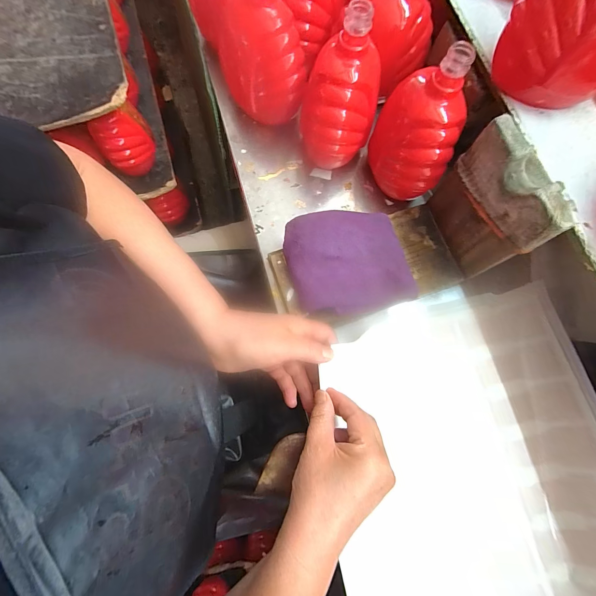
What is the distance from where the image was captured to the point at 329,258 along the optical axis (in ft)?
1.10

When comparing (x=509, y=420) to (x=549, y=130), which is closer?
(x=549, y=130)

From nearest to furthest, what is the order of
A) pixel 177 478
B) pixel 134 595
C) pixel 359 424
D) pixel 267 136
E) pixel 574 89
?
pixel 134 595, pixel 177 478, pixel 359 424, pixel 574 89, pixel 267 136

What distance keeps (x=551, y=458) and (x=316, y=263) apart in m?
0.34

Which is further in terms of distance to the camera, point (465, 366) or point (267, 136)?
point (267, 136)

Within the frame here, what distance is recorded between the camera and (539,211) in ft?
0.85

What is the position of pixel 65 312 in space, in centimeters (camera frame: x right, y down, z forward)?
(-14.4, 0.9, 18.5)

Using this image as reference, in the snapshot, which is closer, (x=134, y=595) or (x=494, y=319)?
(x=134, y=595)

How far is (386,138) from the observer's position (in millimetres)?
360

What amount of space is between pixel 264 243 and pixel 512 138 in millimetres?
281

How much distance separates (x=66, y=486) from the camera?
0.15 m

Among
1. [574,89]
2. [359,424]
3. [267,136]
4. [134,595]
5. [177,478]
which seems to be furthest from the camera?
[267,136]

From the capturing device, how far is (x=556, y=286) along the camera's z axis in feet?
1.23

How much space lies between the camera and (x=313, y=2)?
385 mm

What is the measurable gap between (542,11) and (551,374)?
36.2cm

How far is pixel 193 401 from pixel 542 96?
44.8 cm

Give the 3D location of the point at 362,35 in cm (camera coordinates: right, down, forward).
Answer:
(6.5, -26.5, 30.0)

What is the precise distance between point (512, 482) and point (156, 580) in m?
0.36

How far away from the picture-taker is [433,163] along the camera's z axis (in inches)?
13.34

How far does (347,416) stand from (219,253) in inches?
13.20

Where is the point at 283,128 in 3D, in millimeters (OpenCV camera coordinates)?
(-22, -254, 448)

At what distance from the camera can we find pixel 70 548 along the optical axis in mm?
147

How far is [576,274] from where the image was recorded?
1.184 feet
